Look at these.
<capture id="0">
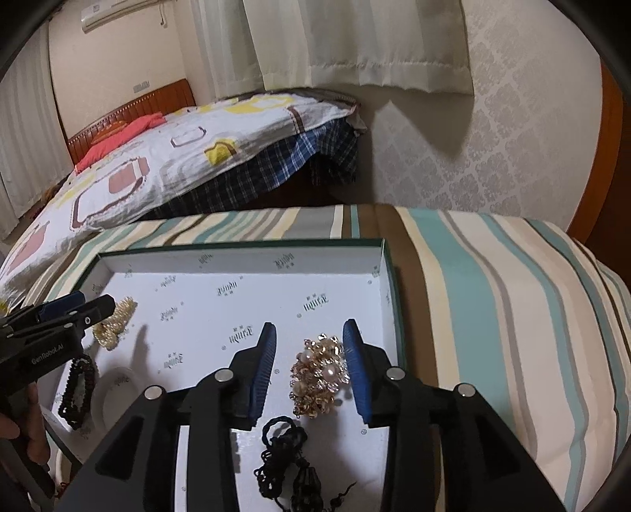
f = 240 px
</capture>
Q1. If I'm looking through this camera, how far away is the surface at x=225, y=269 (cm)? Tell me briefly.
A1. Close to 20.5cm.

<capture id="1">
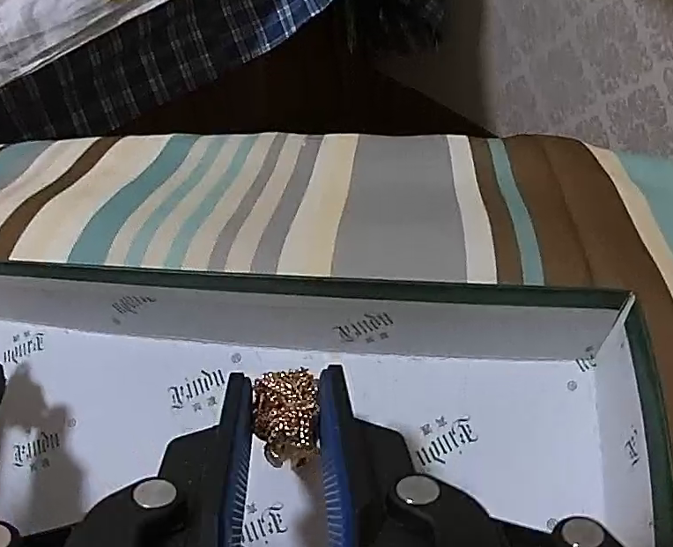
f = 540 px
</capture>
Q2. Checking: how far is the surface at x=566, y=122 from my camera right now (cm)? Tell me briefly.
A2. 73.9cm, roughly.

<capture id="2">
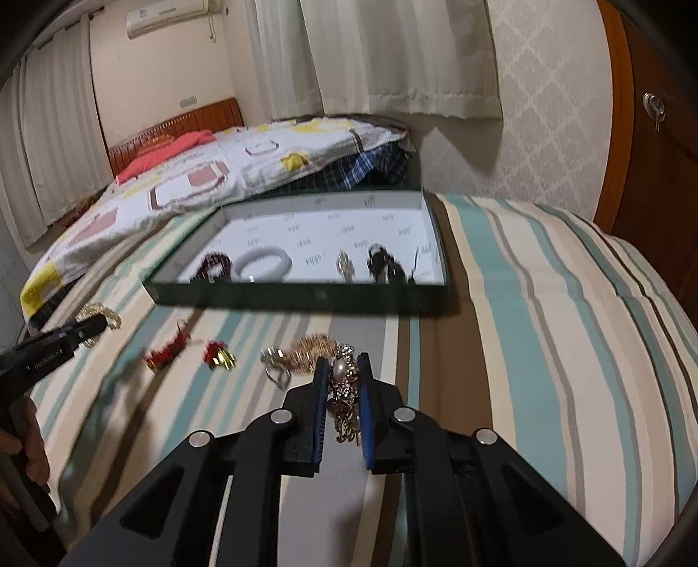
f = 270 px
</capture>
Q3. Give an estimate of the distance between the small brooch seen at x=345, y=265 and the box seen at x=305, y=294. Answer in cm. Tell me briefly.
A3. Roughly 6.9cm.

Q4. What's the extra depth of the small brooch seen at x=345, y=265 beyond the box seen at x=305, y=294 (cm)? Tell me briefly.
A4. 5.2cm farther.

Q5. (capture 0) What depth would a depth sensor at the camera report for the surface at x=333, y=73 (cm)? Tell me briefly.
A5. 52.7cm, roughly.

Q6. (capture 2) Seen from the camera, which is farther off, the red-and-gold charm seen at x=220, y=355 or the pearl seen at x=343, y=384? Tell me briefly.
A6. Looks like the red-and-gold charm.

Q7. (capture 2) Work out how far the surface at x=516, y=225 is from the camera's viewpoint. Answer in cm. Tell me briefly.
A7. 29.8cm or so.

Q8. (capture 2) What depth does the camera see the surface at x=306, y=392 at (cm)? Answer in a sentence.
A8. Its depth is about 9.0cm.

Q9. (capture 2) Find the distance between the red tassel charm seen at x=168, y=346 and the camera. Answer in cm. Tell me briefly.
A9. Around 21.1cm.

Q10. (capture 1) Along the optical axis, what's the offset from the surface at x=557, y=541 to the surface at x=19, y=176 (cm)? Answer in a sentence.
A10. The surface at x=19, y=176 is 19.9cm farther back.

